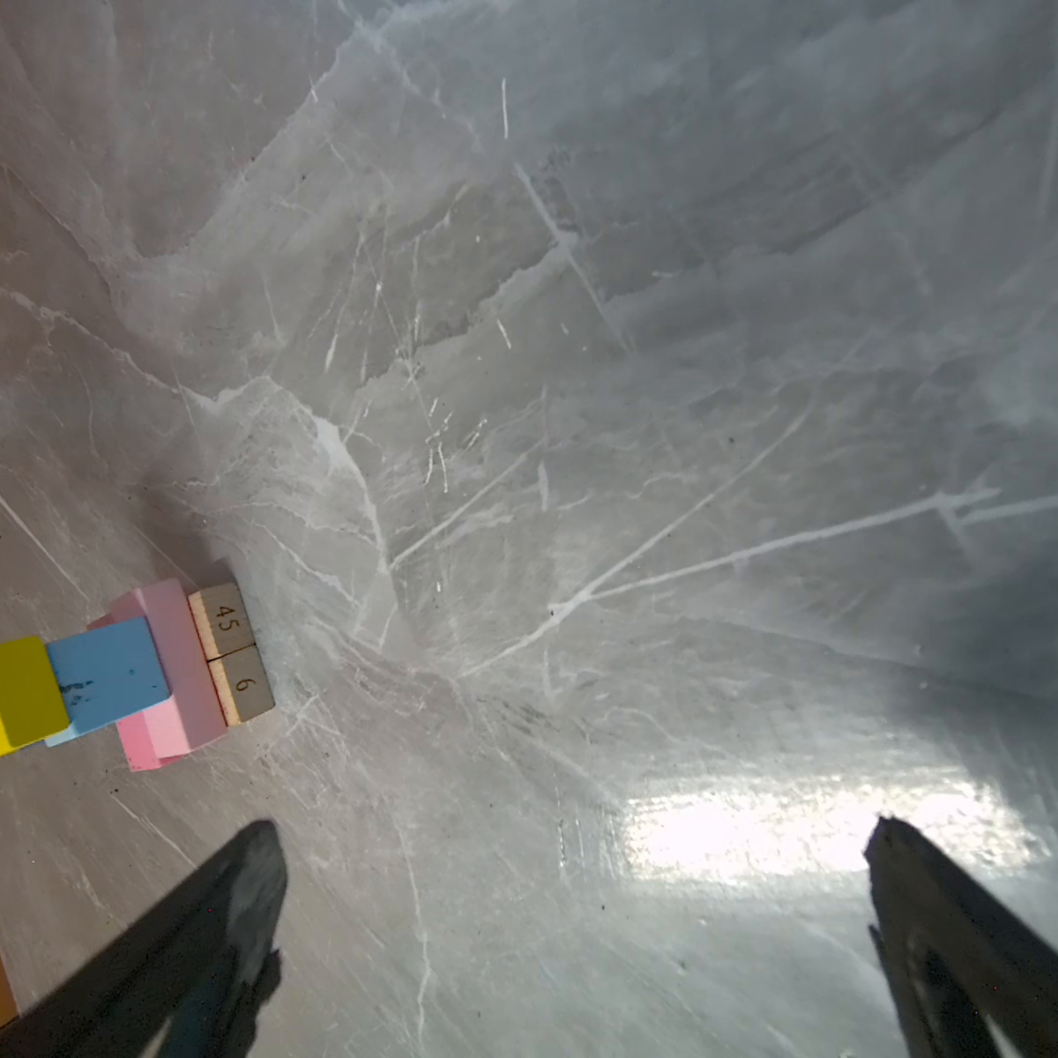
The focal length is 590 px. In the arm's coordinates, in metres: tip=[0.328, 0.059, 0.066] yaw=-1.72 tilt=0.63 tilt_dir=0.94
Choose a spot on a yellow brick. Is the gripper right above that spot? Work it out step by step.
Yellow brick: at (4, 674)
Where the gripper would land: (693, 704)
Error right in the picture ~ -0.191 m
Error up in the picture ~ -0.012 m, ignoring height (the point only appears above the landing spot because of the viewpoint)
Picture right, in the arm's axes = (cos(yaw), sin(yaw)) = (cos(-1.72), sin(-1.72)) = (-0.149, -0.989)
Picture up, in the arm's axes = (-sin(yaw), cos(yaw)) = (0.989, -0.149)
Move = error right * picture right + error up * picture up = -0.191 * (-0.149, -0.989) + (-0.012) * (0.989, -0.149) = (0.017, 0.191) m
Goal = tip + move = (0.328, 0.059) + (0.017, 0.191) = (0.345, 0.250) m
Length of the move = sqrt(0.017**2 + 0.191**2) = 0.192 m
Lined up (within 0.02 m)? 0.192 >= 0.02, so no
